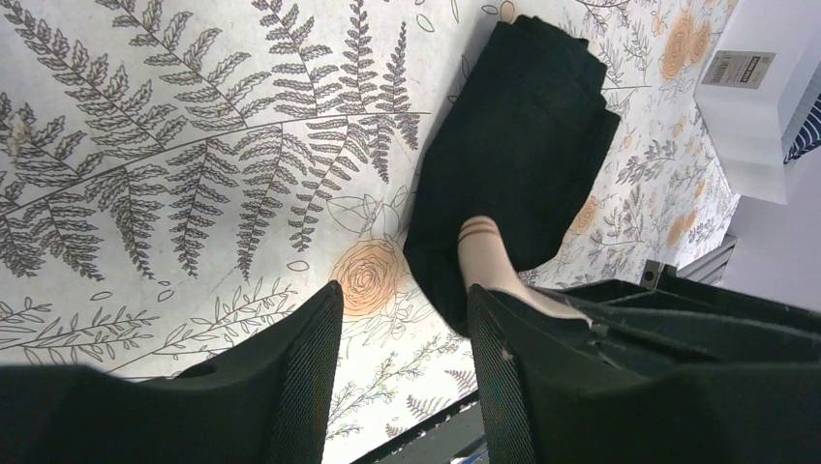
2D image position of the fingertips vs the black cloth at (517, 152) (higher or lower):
Lower.
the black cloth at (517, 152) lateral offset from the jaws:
Right: 51 millimeters.
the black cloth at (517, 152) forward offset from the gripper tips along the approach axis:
74 millimeters.
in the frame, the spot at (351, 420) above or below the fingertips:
Below.
